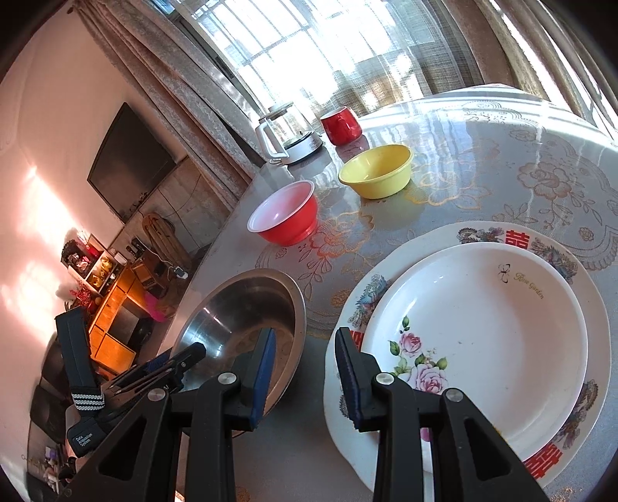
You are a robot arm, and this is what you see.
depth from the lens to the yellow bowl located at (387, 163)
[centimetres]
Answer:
Approximately 32.8 cm
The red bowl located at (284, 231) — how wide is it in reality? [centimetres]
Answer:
Approximately 8.8 cm
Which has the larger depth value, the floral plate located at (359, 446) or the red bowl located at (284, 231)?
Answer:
The red bowl
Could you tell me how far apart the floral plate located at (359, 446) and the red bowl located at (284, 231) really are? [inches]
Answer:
Approximately 10.2 in
